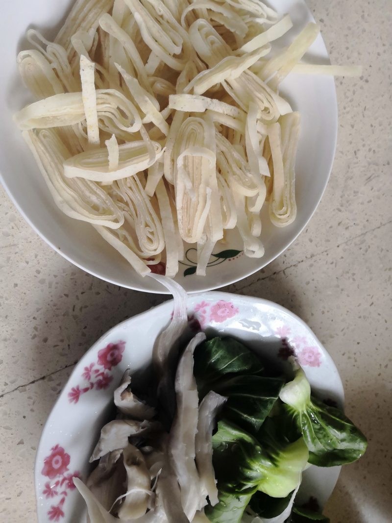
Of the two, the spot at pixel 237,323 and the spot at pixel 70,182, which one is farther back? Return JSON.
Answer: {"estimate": "spot at pixel 237,323"}
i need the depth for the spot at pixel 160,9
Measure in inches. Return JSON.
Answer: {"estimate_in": 13.4}
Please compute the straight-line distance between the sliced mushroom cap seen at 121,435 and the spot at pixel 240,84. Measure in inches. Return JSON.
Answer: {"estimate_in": 9.3}
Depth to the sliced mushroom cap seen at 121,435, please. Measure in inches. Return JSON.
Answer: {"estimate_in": 14.8}
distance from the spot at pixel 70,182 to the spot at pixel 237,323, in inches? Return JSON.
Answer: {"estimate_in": 5.9}
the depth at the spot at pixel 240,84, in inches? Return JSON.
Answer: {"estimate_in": 13.7}
